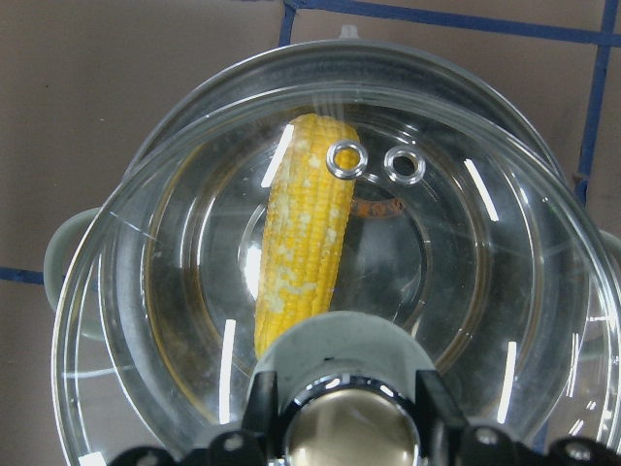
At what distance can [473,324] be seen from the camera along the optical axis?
0.28m

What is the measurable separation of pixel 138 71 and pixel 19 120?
4.02 inches

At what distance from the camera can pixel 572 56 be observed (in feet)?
1.11

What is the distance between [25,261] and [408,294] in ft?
0.99

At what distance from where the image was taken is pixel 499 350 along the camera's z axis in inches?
10.06

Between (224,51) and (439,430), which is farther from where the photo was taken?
(224,51)

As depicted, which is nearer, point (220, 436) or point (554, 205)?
point (220, 436)

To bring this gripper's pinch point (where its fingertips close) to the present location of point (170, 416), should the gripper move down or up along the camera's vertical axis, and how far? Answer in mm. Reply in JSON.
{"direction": "down", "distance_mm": 34}

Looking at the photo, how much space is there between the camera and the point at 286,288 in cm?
25.6

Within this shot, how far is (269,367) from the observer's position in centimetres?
15.5

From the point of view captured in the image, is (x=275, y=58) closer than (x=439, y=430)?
No

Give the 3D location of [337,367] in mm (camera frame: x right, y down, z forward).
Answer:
(7, 44, 142)

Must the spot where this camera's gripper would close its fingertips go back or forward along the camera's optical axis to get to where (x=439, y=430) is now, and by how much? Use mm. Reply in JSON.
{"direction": "back", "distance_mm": 34}

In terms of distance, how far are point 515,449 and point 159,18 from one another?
0.36 m

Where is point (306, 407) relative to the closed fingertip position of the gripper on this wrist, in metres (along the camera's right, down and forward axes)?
(-0.014, -0.007, -0.026)

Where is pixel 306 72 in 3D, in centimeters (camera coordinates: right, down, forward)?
(-0.5, -7.5, 21.5)

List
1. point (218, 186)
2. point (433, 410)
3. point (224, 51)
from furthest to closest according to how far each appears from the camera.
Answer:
point (224, 51) > point (218, 186) > point (433, 410)

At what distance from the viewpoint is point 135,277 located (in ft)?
0.74

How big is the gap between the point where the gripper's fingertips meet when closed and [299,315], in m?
0.10

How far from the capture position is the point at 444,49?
0.34m

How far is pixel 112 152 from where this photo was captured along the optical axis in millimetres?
350

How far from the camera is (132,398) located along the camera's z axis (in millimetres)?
213

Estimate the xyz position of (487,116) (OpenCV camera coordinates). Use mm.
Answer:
(81, -54, 213)

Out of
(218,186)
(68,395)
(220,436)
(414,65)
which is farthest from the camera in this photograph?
(218,186)

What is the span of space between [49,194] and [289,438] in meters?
0.31

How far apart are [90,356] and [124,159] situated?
0.632ft

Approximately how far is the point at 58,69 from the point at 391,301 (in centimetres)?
30.7
